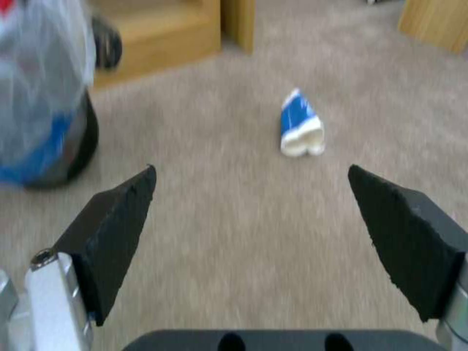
Operator: How much is the width of the cup at (299, 124), in cm?
Robot: ~9.9cm.
